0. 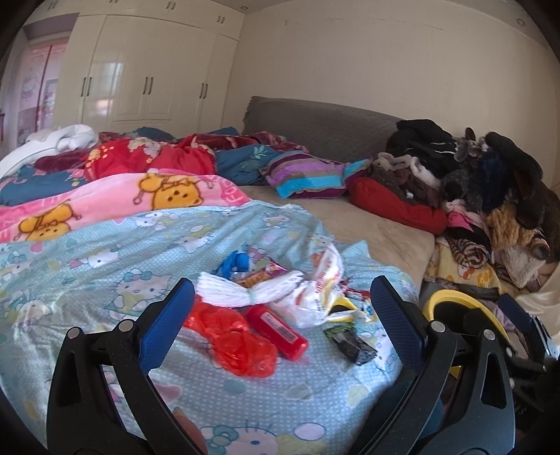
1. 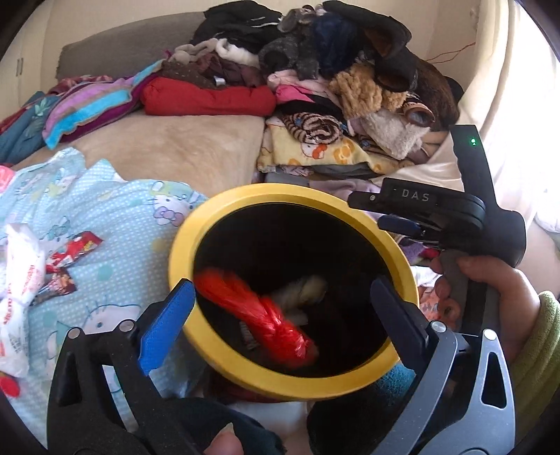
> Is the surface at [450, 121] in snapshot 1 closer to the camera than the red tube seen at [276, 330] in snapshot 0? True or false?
false
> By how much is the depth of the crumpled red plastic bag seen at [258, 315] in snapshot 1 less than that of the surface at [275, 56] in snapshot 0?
1867 mm
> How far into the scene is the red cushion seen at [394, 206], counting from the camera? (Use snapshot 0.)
867 mm
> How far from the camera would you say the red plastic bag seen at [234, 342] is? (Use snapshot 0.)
199 mm
